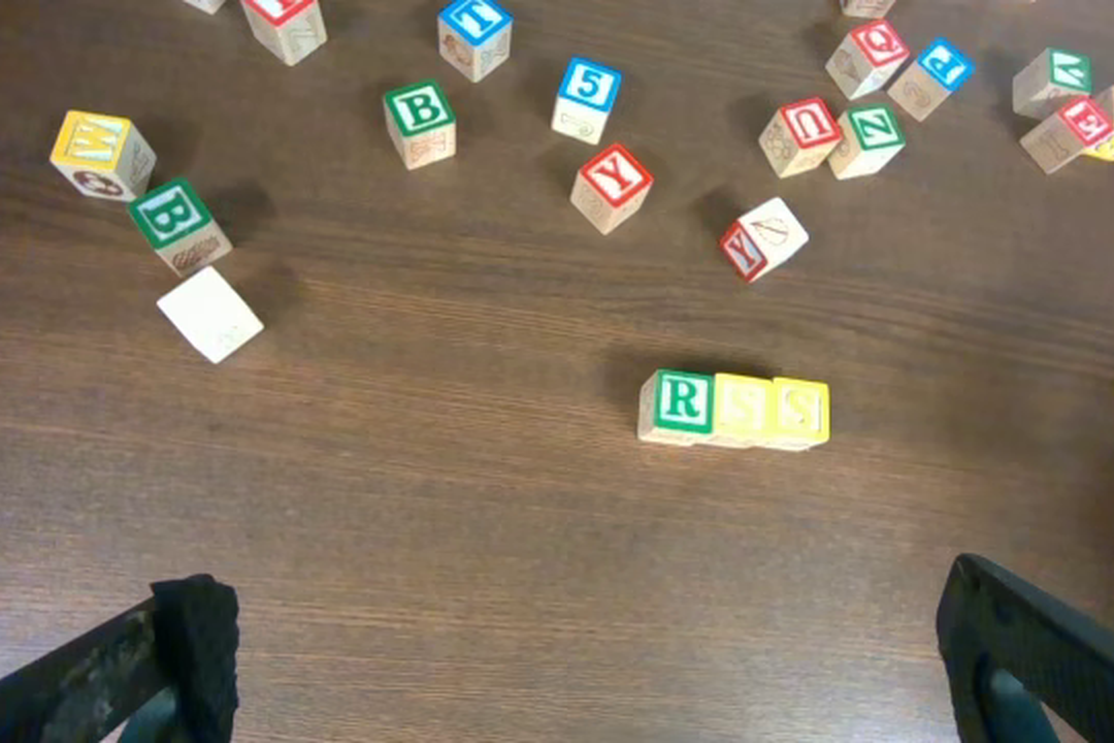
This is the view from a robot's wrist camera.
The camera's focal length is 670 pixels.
Measured across, the green-faced cube at (417, 112) comes to 3.5cm.
In this image, the depth of the red-and-white cube at (611, 188) is roughly 35.9cm.
